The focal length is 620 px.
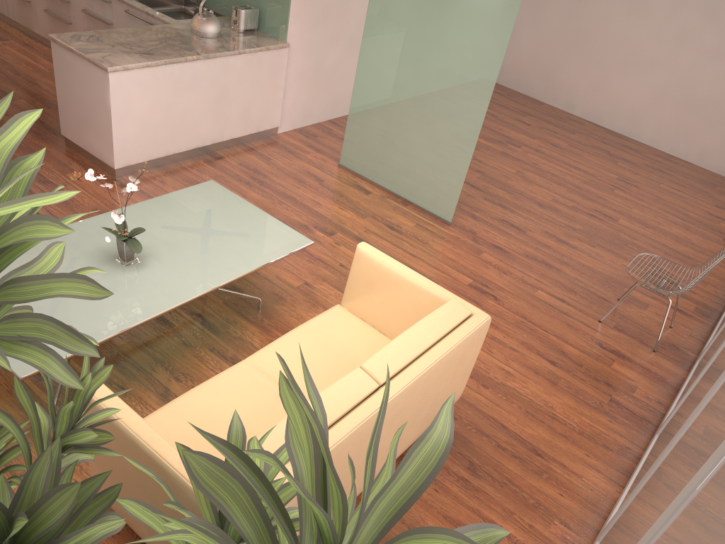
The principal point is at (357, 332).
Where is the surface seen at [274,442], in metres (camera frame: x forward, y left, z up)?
(2.26, 0.30, -0.40)

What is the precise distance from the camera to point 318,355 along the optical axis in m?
3.28

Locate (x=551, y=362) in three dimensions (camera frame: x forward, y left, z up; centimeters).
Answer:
(432, -134, -20)

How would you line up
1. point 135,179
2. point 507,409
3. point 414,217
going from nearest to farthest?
point 135,179
point 507,409
point 414,217

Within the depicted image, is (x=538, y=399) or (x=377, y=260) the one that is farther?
(x=538, y=399)

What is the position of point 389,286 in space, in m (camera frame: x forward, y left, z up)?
(3.44, -0.17, 0.25)

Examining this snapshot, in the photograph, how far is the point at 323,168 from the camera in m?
6.01

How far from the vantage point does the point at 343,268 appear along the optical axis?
4744 millimetres

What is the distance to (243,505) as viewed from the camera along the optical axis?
104cm

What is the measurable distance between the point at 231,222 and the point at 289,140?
9.16 feet

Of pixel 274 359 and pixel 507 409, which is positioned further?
pixel 507 409

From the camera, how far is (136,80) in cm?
478

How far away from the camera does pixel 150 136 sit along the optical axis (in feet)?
16.9

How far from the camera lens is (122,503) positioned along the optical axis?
1518 millimetres

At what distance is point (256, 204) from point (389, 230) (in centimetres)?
114

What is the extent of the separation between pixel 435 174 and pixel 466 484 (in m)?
3.06

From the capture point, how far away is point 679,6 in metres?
7.61

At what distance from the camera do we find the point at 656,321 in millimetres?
4997

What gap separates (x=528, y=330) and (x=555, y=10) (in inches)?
237

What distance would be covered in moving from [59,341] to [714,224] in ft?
23.3

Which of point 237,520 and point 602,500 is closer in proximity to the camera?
point 237,520

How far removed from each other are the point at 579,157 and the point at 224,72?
4404 millimetres

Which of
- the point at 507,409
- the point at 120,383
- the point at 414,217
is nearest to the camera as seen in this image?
the point at 120,383
